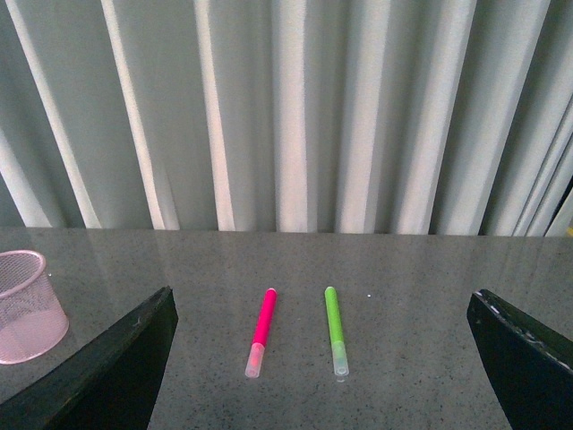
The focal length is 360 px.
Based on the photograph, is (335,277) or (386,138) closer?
(335,277)

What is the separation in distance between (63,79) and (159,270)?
0.322 metres

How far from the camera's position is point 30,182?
24.95 inches

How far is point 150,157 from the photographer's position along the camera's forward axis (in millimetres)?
587

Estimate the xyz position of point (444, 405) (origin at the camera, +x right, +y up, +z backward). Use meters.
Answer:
(0.159, -0.188, -0.356)

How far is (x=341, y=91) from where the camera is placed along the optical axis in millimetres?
572

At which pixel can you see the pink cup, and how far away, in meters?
(25, 305), 0.378 meters

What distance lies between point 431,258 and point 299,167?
0.876 feet

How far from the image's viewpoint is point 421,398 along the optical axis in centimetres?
36.4

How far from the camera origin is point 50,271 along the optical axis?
562mm

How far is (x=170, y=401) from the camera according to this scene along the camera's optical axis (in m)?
0.364

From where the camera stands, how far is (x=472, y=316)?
98 mm

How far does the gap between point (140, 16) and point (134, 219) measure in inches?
14.78

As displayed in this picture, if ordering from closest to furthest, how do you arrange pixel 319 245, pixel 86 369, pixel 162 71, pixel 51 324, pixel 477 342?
pixel 86 369, pixel 477 342, pixel 51 324, pixel 162 71, pixel 319 245

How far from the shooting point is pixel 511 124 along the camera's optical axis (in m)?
0.571

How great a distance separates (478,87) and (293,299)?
16.47 inches

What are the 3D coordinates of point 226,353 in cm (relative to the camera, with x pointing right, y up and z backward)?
(-7.1, -15.7, -41.7)

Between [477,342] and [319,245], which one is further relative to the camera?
[319,245]
